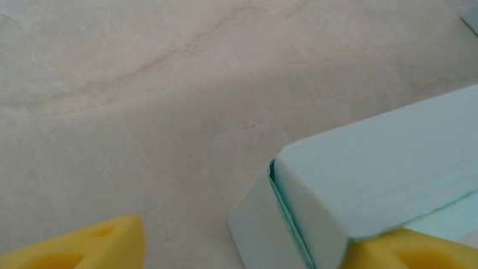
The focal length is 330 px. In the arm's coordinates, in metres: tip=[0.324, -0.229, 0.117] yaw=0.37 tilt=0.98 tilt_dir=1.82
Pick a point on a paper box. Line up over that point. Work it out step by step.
Paper box: at (424, 165)
Spot straight below the gripper: (206, 262)
Offset right in the picture ≈ 0.052 m
Offset up in the picture ≈ 0.016 m
Picture right, in the arm's axes = (cos(yaw), sin(yaw)) = (cos(0.37), sin(0.37)) = (0.932, 0.362)
Picture up, in the arm's axes = (-sin(yaw), cos(yaw)) = (-0.362, 0.932)
Move = offset right * picture right + offset up * picture up = 0.052 * (0.932, 0.362) + 0.016 * (-0.362, 0.932) = (0.043, 0.034) m
Target = tip + move = (0.324, -0.229) + (0.043, 0.034) = (0.367, -0.195) m
Length of the move = sqrt(0.043^2 + 0.034^2) = 0.055 m
Lined up to begin with (within 0.02 m)? 0.055 >= 0.02, so no
